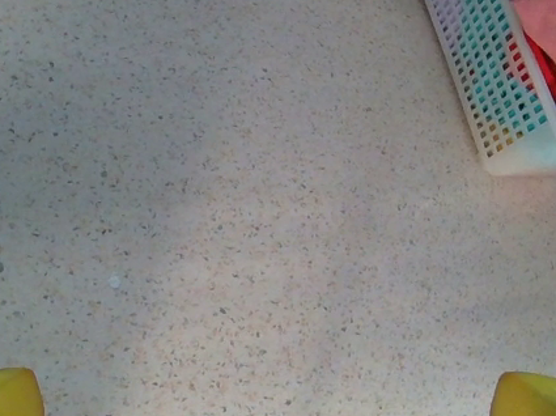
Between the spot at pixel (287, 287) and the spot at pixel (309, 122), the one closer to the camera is the spot at pixel (287, 287).
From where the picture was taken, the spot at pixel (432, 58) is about 21.9 inches away.
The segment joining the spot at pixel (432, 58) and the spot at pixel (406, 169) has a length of 6.3 inches.
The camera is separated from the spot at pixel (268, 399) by 12.9 inches.
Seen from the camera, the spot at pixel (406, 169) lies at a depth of 18.6 inches.
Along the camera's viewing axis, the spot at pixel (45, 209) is 11.8 inches out.
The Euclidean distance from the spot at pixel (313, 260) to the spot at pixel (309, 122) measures 4.8 inches.
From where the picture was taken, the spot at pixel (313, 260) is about 15.1 inches away.
